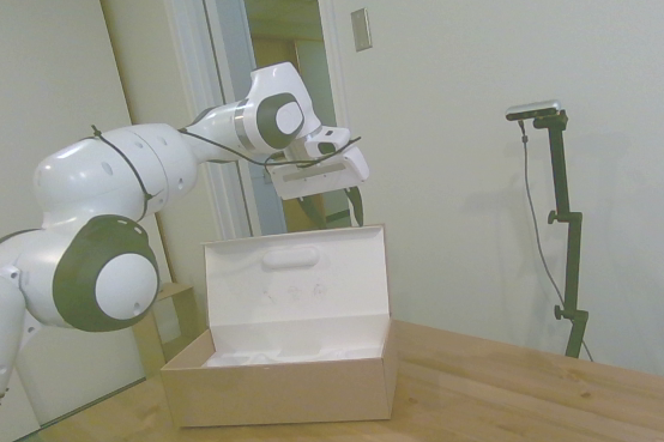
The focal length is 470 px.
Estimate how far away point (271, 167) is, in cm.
94.9
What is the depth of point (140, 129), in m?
0.571
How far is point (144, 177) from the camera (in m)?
0.551
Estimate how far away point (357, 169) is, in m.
0.881
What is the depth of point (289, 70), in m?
0.812
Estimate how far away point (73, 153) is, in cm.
51.0
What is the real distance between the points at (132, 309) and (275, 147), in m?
0.375
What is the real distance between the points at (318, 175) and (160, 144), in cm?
37.3
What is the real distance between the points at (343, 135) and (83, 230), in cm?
49.3
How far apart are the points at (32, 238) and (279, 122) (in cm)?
38.6
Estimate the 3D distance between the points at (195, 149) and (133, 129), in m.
0.199
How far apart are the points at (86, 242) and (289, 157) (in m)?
0.468
